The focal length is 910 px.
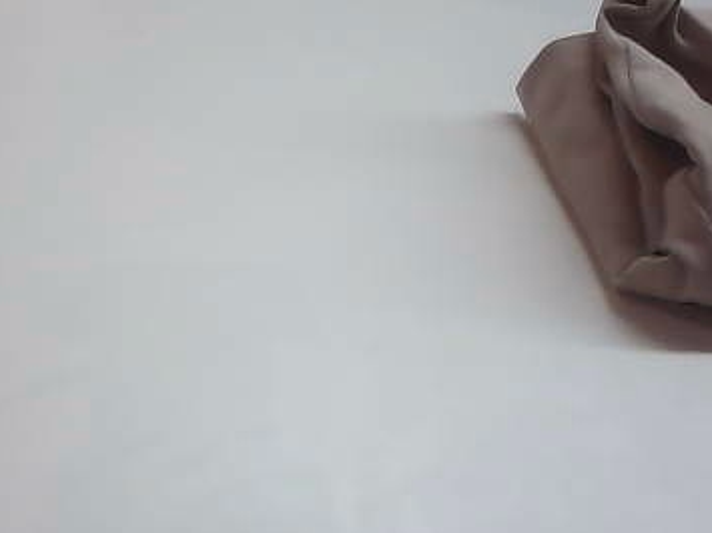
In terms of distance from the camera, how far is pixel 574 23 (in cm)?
56.0

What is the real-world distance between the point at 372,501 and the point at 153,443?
65mm

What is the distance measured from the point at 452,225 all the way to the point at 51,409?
17.8 cm

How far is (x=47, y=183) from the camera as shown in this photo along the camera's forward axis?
35.9cm

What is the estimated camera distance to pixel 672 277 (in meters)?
0.33

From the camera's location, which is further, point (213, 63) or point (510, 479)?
point (213, 63)

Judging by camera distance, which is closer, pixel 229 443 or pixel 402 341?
pixel 229 443

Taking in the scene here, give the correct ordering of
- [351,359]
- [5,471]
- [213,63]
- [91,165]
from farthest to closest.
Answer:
[213,63], [91,165], [351,359], [5,471]

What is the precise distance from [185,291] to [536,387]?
0.403 feet

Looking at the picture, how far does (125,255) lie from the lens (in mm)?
329

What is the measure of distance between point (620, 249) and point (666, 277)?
2.9cm

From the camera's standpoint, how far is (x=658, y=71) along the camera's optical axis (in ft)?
1.24

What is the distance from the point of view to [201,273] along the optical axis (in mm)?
326

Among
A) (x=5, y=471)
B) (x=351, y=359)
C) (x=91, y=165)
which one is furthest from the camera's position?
(x=91, y=165)

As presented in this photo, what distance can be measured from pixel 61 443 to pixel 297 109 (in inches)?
8.92

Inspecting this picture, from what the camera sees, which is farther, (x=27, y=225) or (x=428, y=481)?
(x=27, y=225)

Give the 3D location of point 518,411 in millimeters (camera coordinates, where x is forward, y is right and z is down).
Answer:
(292, 50, 46)

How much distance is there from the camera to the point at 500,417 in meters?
0.29

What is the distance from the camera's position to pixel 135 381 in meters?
0.28

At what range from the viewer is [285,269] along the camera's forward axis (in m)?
0.33

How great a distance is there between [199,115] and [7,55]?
4.41 inches

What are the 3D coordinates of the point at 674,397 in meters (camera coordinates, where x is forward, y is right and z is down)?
(0.308, 0.102, 0.042)

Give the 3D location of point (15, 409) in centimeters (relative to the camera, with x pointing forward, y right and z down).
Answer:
(26.4, -10.1, 4.3)
